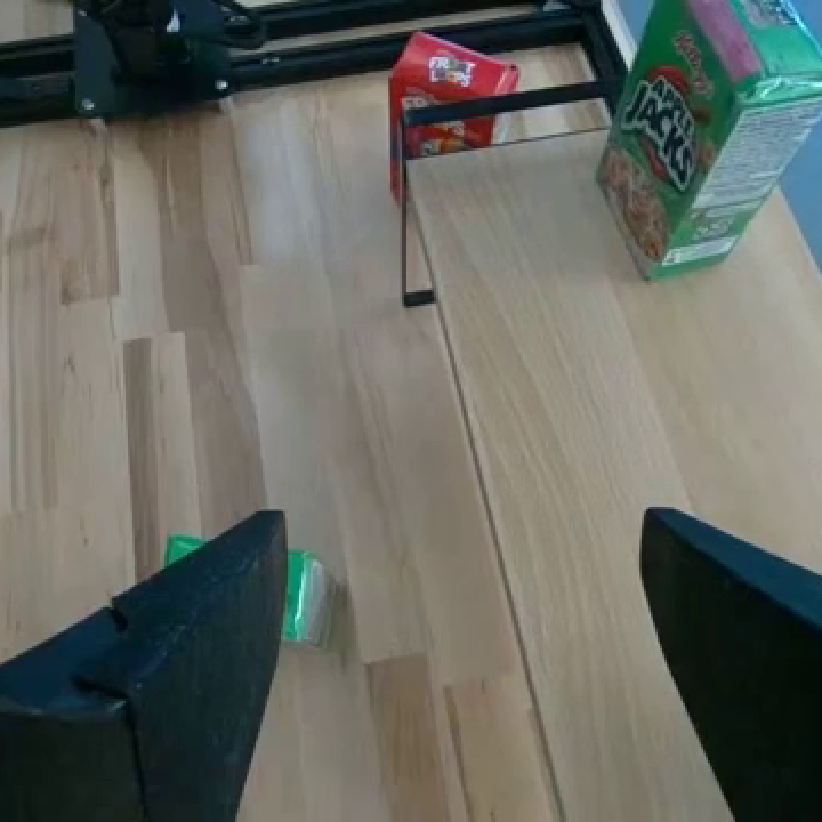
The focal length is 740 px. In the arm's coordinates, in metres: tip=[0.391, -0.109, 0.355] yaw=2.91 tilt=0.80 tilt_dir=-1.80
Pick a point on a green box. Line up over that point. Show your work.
Green box: pixel (731, 90)
Spot straight below the gripper: (424, 708)
Gap right in the picture ≈ 0.111 m
Gap up in the picture ≈ 0.195 m
Picture right, in the arm's axes = (cos(yaw), sin(yaw)) = (cos(2.91), sin(2.91)) = (-0.973, 0.230)
Picture up, in the arm's axes = (-sin(yaw), cos(yaw)) = (-0.230, -0.973)
Move = gap right × picture right + gap up × picture up = 0.111 × (-0.973, 0.230) + 0.195 × (-0.230, -0.973) = (-0.153, -0.164) m
Goal = tip + move = (0.391, -0.109) + (-0.153, -0.164) = (0.238, -0.273) m
Distance to move = √((-0.153)² + (-0.164)²) = 0.224 m
Lined up to begin with (within 0.02 m)? 0.224 ≥ 0.02, so no
